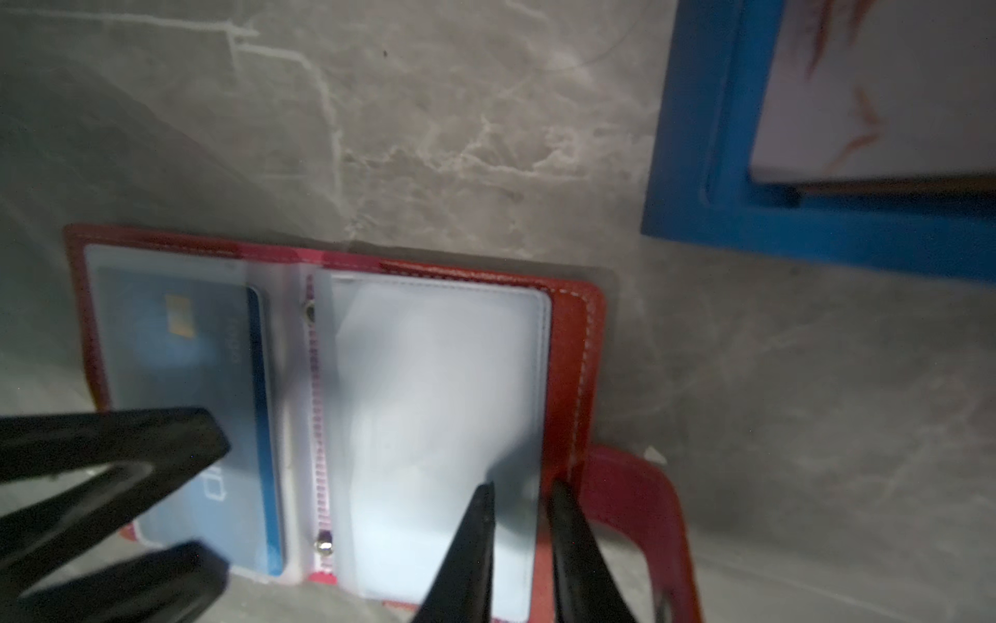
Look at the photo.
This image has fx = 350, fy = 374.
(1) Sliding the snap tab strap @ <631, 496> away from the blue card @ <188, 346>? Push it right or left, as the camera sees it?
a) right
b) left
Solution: a)
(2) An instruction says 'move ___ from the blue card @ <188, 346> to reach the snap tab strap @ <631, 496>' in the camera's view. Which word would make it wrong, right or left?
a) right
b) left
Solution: b)
